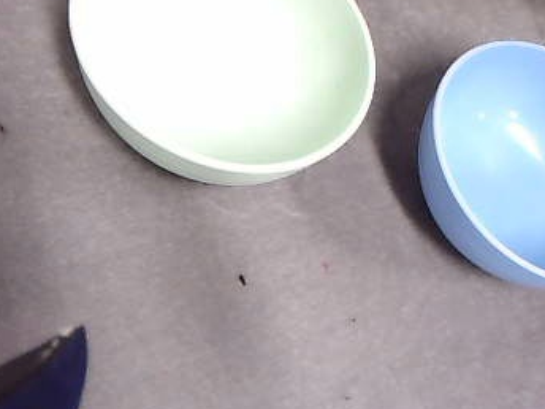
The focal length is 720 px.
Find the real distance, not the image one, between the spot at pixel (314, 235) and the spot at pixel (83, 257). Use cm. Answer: 11.0
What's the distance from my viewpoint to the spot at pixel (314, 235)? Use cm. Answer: 35.8
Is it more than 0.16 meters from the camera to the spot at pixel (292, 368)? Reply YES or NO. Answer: YES
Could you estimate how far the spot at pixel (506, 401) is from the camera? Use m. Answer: 0.352
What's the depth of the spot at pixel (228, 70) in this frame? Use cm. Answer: 37.6
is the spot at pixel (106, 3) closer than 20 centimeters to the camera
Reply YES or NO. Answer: NO
